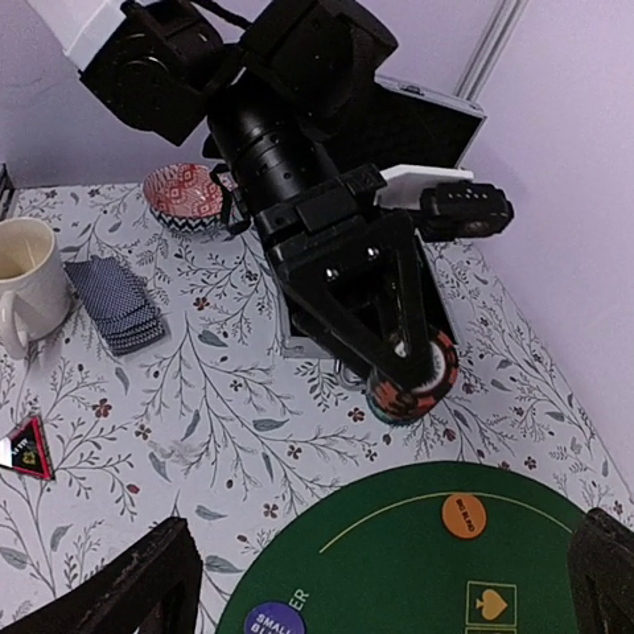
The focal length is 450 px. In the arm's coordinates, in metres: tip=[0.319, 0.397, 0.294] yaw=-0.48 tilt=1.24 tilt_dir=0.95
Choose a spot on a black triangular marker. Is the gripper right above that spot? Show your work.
Black triangular marker: pixel (20, 452)
Where the gripper would land: (255, 622)
Gap right in the image ≈ -0.222 m
Gap up in the image ≈ 0.093 m
Image right, in the arm's axes = (cos(yaw), sin(yaw)) = (cos(-0.48), sin(-0.48)) = (0.887, -0.462)
Image up, in the arm's axes = (-sin(yaw), cos(yaw)) = (0.462, 0.887)
Move = gap right · image right + gap up · image up = -0.222 · (0.887, -0.462) + 0.093 · (0.462, 0.887) = (-0.154, 0.185) m
New position = tip + move = (0.319, 0.397) + (-0.154, 0.185) = (0.165, 0.582) m
Distance to move = √((-0.154)² + 0.185²) = 0.241 m
Lined up (within 0.02 m)? 0.241 ≥ 0.02, so no
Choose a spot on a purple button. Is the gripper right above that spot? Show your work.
Purple button: pixel (275, 617)
Where the gripper would land: (255, 622)
Gap right in the image ≈ 0.015 m
Gap up in the image ≈ 0.007 m
Image right, in the arm's axes = (cos(yaw), sin(yaw)) = (cos(-0.48), sin(-0.48)) = (0.887, -0.462)
Image up, in the arm's axes = (-sin(yaw), cos(yaw)) = (0.462, 0.887)
Move = gap right · image right + gap up · image up = 0.015 · (0.887, -0.462) + 0.007 · (0.462, 0.887) = (0.017, -0.001) m
New position = tip + move = (0.319, 0.397) + (0.017, -0.001) = (0.336, 0.396) m
Distance to move = √(0.017² + (-0.001)²) = 0.017 m
Lined up (within 0.02 m)? 0.017 < 0.02, so yes
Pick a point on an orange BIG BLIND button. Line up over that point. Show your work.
Orange BIG BLIND button: pixel (462, 514)
Where the gripper would land: (255, 622)
Gap right in the image ≈ 0.189 m
Gap up in the image ≈ 0.113 m
Image right, in the arm's axes = (cos(yaw), sin(yaw)) = (cos(-0.48), sin(-0.48)) = (0.887, -0.462)
Image up, in the arm's axes = (-sin(yaw), cos(yaw)) = (0.462, 0.887)
Move = gap right · image right + gap up · image up = 0.189 · (0.887, -0.462) + 0.113 · (0.462, 0.887) = (0.220, 0.013) m
New position = tip + move = (0.319, 0.397) + (0.220, 0.013) = (0.539, 0.410) m
Distance to move = √(0.220² + 0.013²) = 0.220 m
Lined up before the move (within 0.02 m)? 0.220 ≥ 0.02, so no
